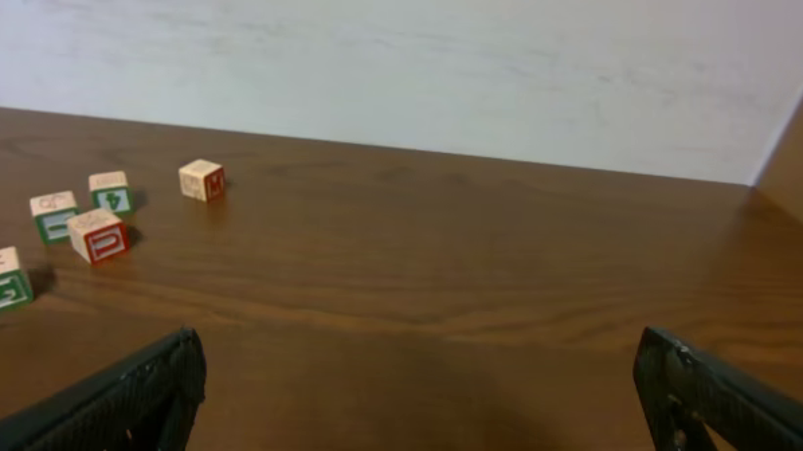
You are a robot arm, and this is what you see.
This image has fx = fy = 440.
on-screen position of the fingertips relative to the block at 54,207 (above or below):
below
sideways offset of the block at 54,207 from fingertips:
left: 30.1 centimeters
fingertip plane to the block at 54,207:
25.4 centimeters
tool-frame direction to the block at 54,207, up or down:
down
